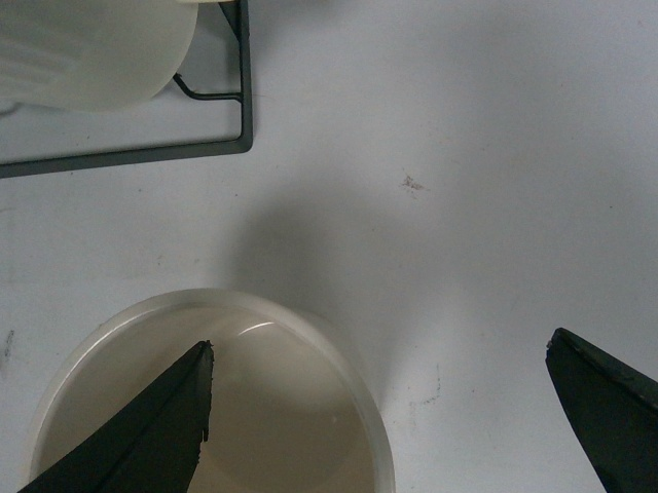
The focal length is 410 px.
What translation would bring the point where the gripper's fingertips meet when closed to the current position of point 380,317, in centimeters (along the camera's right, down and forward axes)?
(1.5, 0.8, 8.5)

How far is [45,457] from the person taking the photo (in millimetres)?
106

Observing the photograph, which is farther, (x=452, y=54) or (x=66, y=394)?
(x=452, y=54)

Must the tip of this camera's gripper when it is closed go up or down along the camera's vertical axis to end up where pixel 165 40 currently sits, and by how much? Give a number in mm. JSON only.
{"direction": "up", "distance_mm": 90}

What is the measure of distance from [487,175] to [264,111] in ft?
0.372

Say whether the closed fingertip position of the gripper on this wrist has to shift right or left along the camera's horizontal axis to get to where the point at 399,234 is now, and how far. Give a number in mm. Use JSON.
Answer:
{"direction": "right", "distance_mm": 24}

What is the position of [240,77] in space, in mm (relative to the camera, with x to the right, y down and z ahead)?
(-45, -87, 204)

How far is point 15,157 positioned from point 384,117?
0.195m

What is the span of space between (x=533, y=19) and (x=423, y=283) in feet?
0.466

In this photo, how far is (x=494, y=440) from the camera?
0.564ft

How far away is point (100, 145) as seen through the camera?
0.210m

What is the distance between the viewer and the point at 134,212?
0.207 m

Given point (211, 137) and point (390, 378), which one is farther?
point (211, 137)

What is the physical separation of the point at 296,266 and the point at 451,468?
11.1cm

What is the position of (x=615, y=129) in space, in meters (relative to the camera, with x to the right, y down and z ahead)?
(0.131, -0.056, 0.186)

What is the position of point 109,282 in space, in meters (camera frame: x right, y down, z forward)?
(-0.109, 0.016, 0.202)

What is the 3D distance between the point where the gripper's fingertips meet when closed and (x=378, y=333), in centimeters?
8.6

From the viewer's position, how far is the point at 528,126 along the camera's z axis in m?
0.191

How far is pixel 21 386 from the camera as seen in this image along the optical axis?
20.0 cm

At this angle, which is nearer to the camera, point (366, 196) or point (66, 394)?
point (66, 394)

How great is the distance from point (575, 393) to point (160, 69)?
5.97 inches

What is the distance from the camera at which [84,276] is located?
204 mm

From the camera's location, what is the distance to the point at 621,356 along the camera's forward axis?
0.563ft

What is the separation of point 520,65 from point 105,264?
0.743 feet

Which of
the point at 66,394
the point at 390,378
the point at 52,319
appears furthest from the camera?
the point at 52,319

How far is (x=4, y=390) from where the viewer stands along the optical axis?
200 millimetres

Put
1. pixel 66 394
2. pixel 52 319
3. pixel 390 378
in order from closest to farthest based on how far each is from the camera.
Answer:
pixel 66 394 → pixel 390 378 → pixel 52 319
